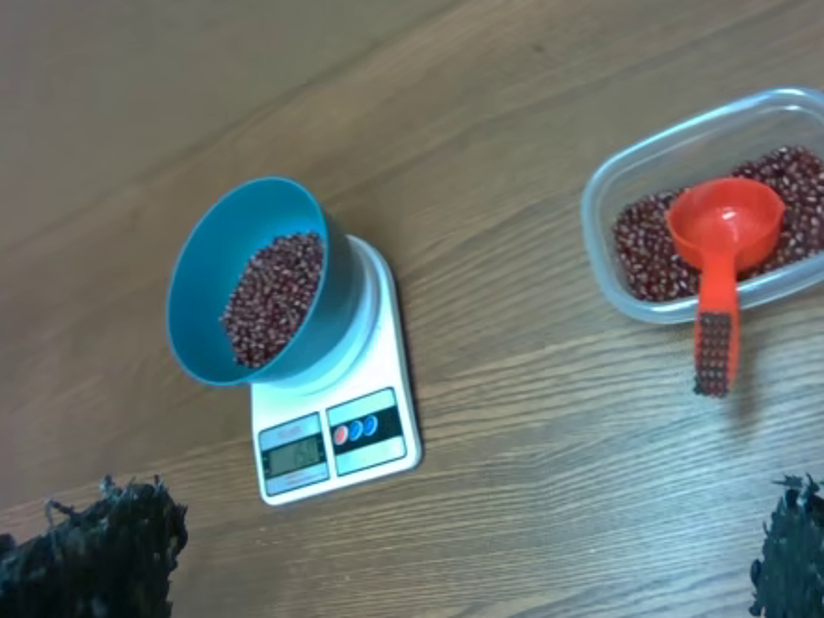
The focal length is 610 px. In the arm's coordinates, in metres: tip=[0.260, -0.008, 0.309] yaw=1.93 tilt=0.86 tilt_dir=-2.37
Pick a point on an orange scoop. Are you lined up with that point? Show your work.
Orange scoop: pixel (728, 213)
Where the gripper would land if lowered vertically: (700, 513)
Error right in the picture ≈ 0.039 m
Error up in the picture ≈ 0.171 m
Picture right, in the arm's axes = (cos(yaw), sin(yaw)) = (cos(1.93), sin(1.93)) = (-0.352, 0.936)
Picture up, in the arm's axes = (-sin(yaw), cos(yaw)) = (-0.936, -0.352)
Move = error right × picture right + error up × picture up = 0.039 × (-0.352, 0.936) + 0.171 × (-0.936, -0.352) = (-0.174, -0.024) m
Target = tip + move = (0.260, -0.008) + (-0.174, -0.024) = (0.086, -0.032) m
Length of the move = √((-0.174)² + (-0.024)²) = 0.176 m
Lined up (within 0.02 m)? 0.176 ≥ 0.02, so no
